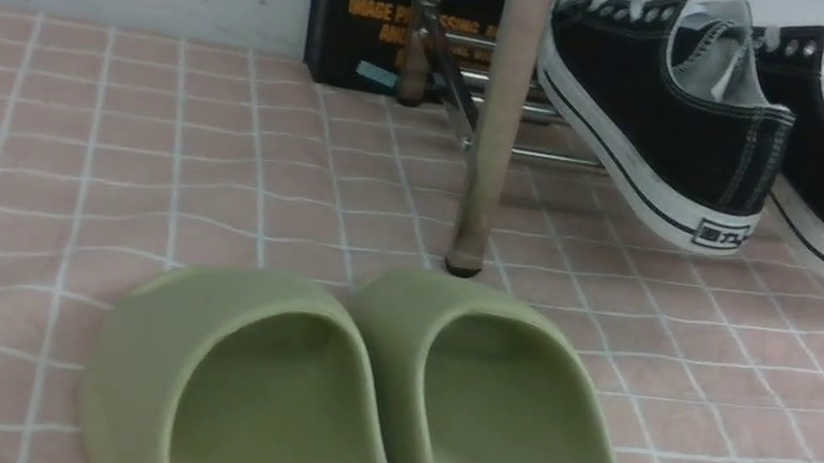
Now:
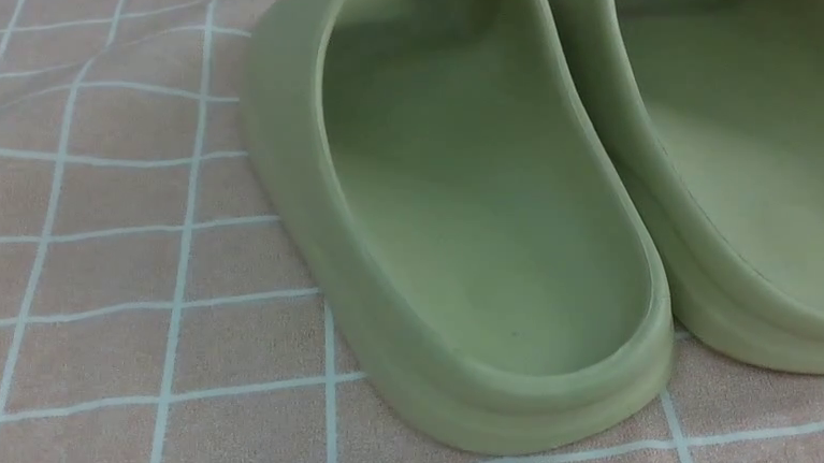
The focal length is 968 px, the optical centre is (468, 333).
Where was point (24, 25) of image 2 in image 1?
out of view
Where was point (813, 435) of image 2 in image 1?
out of view
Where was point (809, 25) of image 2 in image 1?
[568, 412]
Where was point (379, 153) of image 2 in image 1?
[207, 458]
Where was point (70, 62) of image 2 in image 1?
out of view
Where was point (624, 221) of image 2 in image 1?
out of view
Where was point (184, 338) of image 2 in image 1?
out of view
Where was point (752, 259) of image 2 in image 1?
out of view
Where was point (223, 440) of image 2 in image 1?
out of view
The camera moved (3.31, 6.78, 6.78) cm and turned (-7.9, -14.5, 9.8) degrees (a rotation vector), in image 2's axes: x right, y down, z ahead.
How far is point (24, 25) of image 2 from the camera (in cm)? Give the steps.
Same point in image 1: out of view, so can't triangulate
Estimated depth ≈ 44.5 cm
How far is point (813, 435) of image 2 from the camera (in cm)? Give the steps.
Same point in image 1: out of view, so can't triangulate
Estimated depth ≈ 26.3 cm
